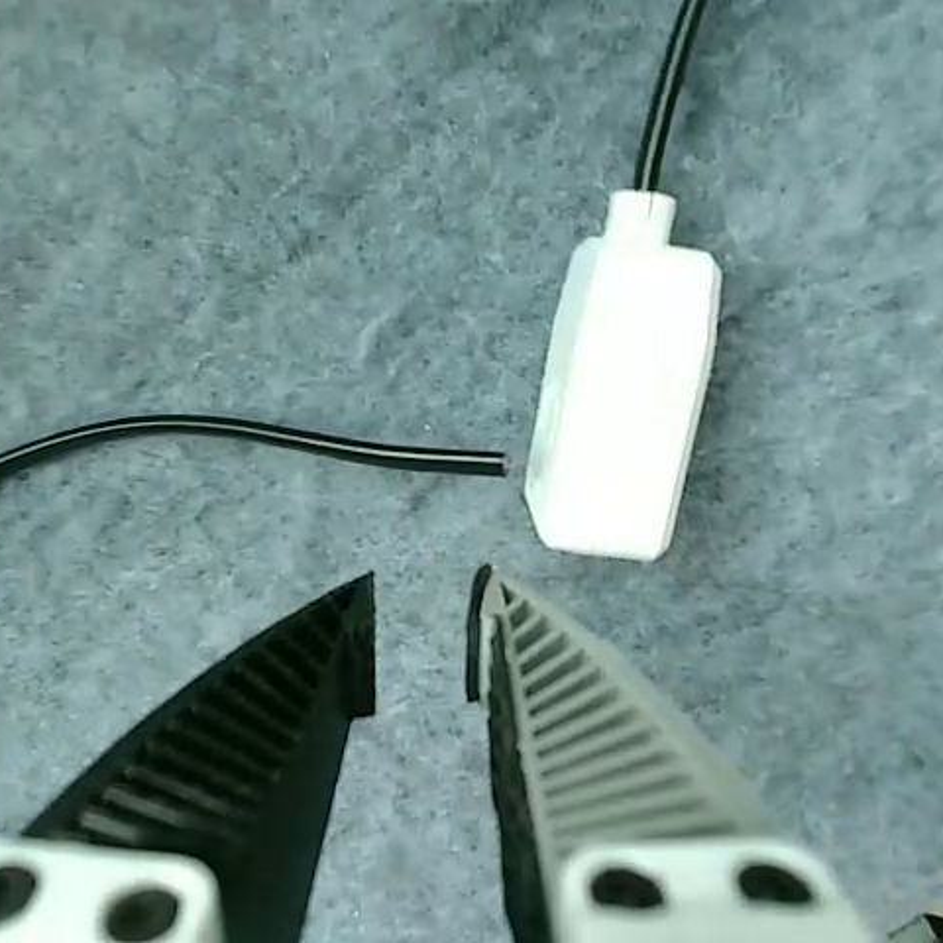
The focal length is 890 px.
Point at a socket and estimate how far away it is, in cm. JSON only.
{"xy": [621, 403], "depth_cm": 13.4}
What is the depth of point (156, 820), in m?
0.084
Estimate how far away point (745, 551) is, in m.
0.166
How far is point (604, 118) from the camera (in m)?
0.137
